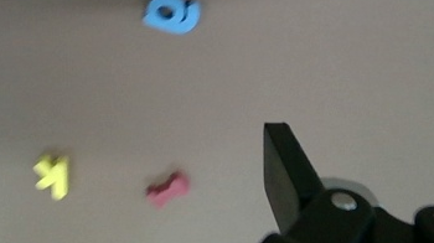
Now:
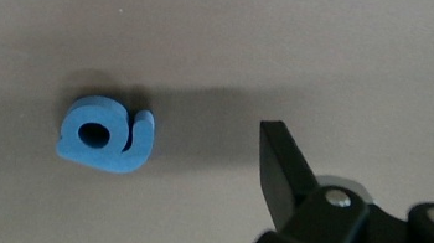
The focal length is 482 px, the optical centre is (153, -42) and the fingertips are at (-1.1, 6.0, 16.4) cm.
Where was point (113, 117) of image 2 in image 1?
[176, 2]
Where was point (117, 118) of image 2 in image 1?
[178, 3]
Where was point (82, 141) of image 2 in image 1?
[158, 16]
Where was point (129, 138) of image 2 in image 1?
[185, 14]
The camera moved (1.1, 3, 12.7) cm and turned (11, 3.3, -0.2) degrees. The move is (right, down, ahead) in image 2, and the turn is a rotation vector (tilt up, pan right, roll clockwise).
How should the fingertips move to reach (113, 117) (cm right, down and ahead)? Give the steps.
In image 1: (176, 2)
Lens distortion: small
With the camera's turn undone = (176, 2) rotated by (-11, -3.3, 0.2) degrees = (148, 98)
Disparity in x = 148 - 113 = 35 px
Pixels from centre = 148 - 153 = -5 px
Depth = (focal length · move right - pixels from centre · move ahead) / disparity = (482 · 1.1 - (-5) · 12.7) / 35 = (530.2 - (-63.5)) / 35 = 593.7 / 35 = 17.0 cm
Right of the camera = (x - centre x) · depth / focal length = (113 - 153) · 17.0 / 482 = -1.4 cm
Down from the camera = (y - centre y) · depth / focal length = (117 - (-42)) · 17.0 / 482 = 5.6 cm
From the fingertips = (right, down, depth) - fingertips = (-1.4, 5.6, 17.0) - (-1.1, 6.0, 16.4) = (-0.3, -0.4, 0.6) cm
Would closing now pinch that exact spot? maybe
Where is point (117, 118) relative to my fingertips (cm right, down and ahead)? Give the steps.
In image 1: (178, 3)
Lens distortion: small
With the camera's turn undone = (178, 3) rotated by (-11, -3.3, 0.2) degrees = (150, 99)
Disparity in x = 150 - 117 = 33 px
Pixels from centre = 150 - 153 = -3 px
Depth = (focal length · move right - pixels from centre · move ahead) / disparity = (482 · 1.1 - (-3) · 12.7) / 33 = (530.2 - (-38.1)) / 33 = 568.3 / 33 = 17.2 cm
Right of the camera = (x - centre x) · depth / focal length = (117 - 153) · 17.2 / 482 = -1.3 cm
Down from the camera = (y - centre y) · depth / focal length = (118 - (-42)) · 17.2 / 482 = 5.7 cm
From the fingertips = (right, down, depth) - fingertips = (-1.3, 5.7, 17.2) - (-1.1, 6.0, 16.4) = (-0.2, -0.3, 0.8) cm
Would closing now pinch that exact spot? maybe
